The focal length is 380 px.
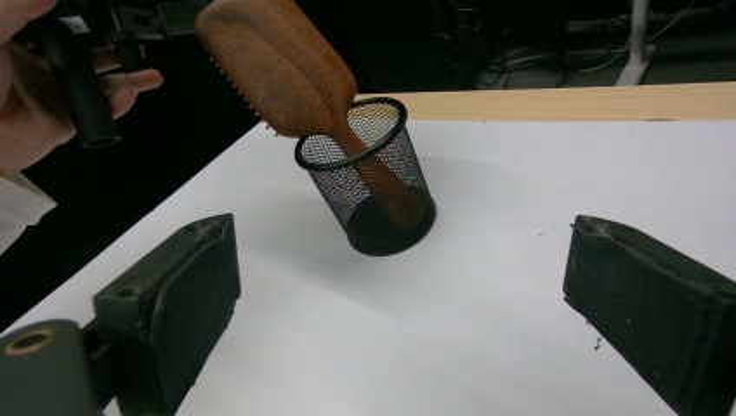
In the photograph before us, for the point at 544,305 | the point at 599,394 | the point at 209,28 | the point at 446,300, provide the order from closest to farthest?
the point at 599,394 → the point at 544,305 → the point at 446,300 → the point at 209,28

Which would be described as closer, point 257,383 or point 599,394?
point 599,394

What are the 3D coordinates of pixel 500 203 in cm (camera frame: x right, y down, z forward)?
(10.8, -0.3, 30.5)

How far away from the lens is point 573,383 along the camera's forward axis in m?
0.194

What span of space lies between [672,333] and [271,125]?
0.900 feet

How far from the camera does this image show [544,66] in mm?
1708

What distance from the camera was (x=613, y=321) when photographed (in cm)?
7.6

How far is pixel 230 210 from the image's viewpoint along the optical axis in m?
0.459

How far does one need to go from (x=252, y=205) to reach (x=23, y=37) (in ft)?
0.799

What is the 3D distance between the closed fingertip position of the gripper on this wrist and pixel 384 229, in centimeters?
18.3

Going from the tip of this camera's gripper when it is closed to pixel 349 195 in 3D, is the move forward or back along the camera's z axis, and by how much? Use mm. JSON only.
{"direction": "forward", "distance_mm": 157}

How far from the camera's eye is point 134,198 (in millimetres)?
884

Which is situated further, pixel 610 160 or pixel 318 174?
pixel 610 160

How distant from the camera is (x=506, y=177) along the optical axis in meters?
0.325

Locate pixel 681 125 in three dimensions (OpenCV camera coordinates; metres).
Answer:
(0.246, -0.064, 0.293)

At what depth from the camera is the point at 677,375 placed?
0.063 metres

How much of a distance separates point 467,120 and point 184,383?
0.394 m

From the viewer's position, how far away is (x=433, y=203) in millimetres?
320

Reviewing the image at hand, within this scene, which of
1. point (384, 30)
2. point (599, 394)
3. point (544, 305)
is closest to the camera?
point (599, 394)

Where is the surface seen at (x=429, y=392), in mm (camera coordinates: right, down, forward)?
(36, 108, 218)

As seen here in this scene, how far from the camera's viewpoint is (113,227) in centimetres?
85.3

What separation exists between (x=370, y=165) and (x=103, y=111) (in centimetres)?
20.6

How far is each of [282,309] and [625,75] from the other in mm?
1603

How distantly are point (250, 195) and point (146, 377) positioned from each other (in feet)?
1.399

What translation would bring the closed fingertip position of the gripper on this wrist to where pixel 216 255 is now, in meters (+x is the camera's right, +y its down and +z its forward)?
(-0.041, 0.004, -0.033)

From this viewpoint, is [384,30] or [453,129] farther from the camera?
[384,30]

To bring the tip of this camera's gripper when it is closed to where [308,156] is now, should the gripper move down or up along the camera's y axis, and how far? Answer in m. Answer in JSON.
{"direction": "up", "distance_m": 0.046}
